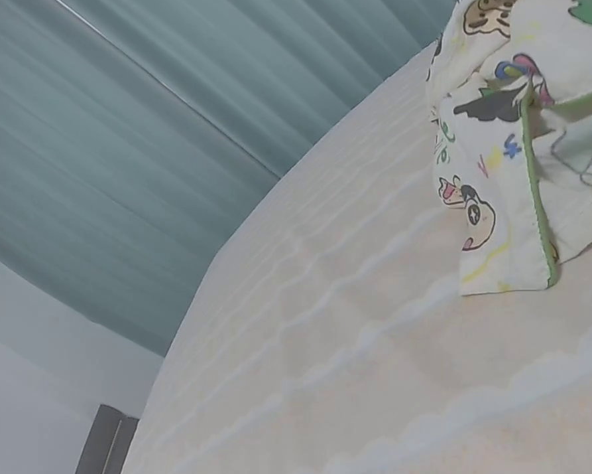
Along the camera's viewing axis, the point at <547, 217> is 12 cm out.
The direct distance between the point at <547, 217> and the point at <295, 378> works out to 20 cm.
For the point at <278, 425> versus the point at <144, 280>, the deeper object is the point at <144, 280>.
The front-to-back separation from the point at <492, 281> back to the point at <295, 378> is 11 cm.
Between the point at <140, 153> and the point at <571, 166>, the one that lies farther from the camera is the point at <140, 153>.
distance from the point at <278, 425> to the point at <492, 281> is roughly 18 cm
Measured in 3D, the distance from the point at <571, 166> to the point at <144, 280> is 225 cm.
